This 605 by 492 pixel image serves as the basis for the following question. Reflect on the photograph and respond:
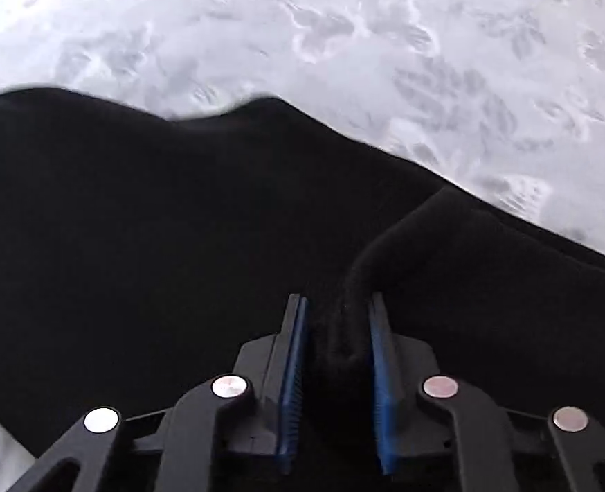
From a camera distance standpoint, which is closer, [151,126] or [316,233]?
[316,233]

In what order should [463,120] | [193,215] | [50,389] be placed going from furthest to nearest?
[463,120] → [193,215] → [50,389]

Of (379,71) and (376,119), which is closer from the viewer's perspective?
(376,119)

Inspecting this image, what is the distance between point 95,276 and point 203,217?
6.2 cm

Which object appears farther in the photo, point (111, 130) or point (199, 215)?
point (111, 130)

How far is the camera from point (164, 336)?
0.573 ft

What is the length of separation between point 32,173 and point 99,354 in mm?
129

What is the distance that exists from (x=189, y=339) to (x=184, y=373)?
15 millimetres

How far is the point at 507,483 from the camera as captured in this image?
52 mm

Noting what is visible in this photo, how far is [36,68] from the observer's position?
1.203ft

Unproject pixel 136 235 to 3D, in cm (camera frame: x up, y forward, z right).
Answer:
(0.3, 20.0, -8.2)

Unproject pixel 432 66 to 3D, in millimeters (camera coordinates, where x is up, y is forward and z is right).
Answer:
(145, 313, 105)

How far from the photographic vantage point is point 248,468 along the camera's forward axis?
2.67 inches

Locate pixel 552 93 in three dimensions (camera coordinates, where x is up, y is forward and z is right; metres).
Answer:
(0.118, 0.285, 0.201)

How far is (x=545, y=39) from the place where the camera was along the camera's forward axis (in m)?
0.338

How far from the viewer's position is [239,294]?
18.3 centimetres

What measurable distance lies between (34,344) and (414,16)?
0.412m

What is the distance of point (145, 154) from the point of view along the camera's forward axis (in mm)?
226

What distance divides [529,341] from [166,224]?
17.3 centimetres

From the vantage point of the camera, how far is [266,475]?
0.068 meters

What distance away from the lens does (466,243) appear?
0.562 ft

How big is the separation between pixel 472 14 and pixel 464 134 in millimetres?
208

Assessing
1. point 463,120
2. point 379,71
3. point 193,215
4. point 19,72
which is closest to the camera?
point 193,215
